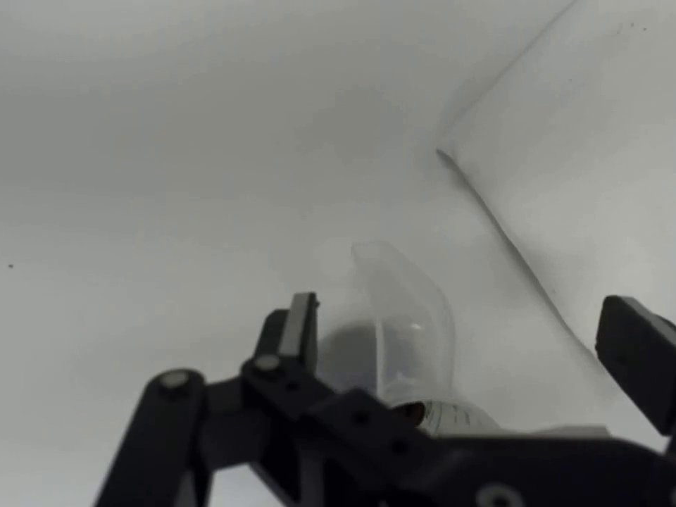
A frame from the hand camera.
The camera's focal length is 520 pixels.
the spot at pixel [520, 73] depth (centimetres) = 22.6
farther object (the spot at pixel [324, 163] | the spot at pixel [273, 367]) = spot at pixel [324, 163]
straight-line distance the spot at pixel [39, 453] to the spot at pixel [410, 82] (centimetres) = 23.4
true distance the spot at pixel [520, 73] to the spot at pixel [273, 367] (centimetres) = 18.0
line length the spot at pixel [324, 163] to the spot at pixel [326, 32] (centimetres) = 5.4
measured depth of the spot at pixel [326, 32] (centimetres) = 21.5
